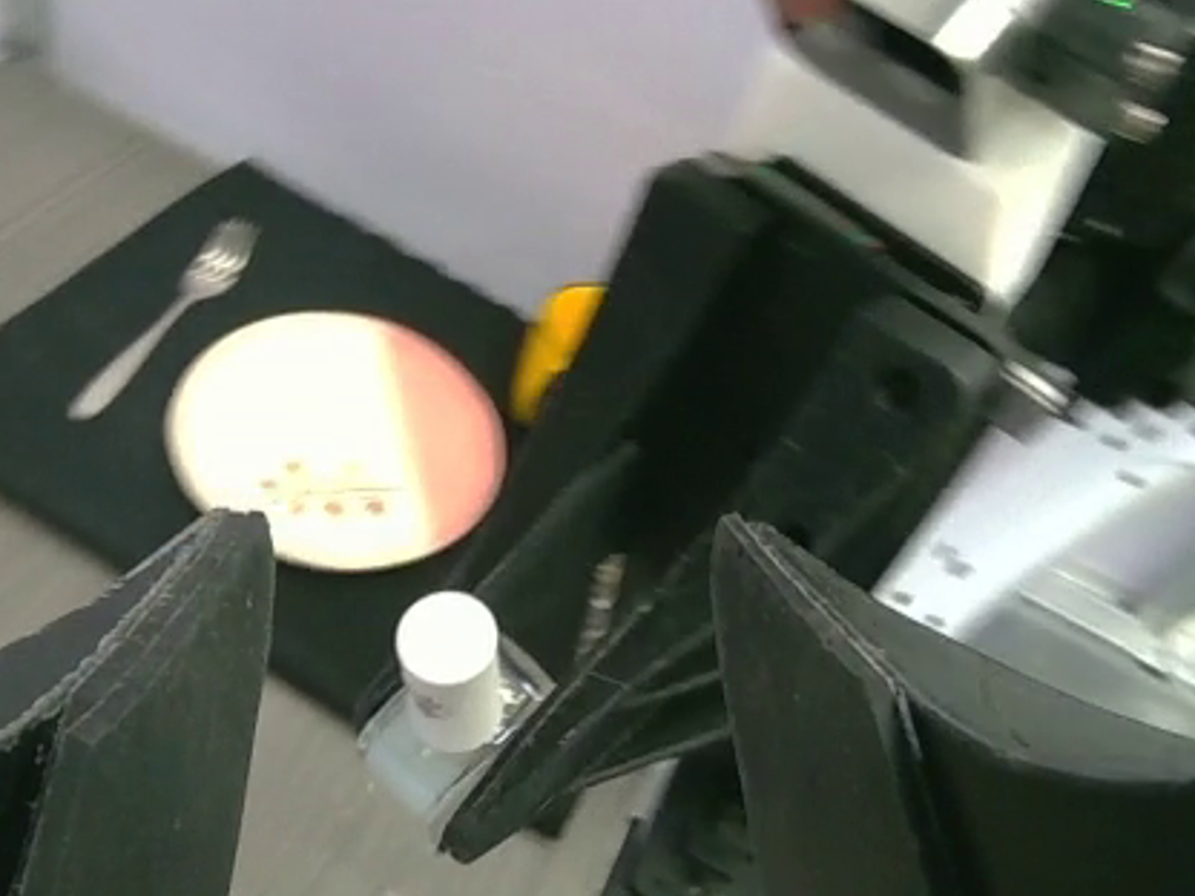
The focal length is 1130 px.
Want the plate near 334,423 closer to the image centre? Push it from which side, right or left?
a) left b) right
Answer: a
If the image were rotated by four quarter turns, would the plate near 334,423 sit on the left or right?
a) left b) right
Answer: a
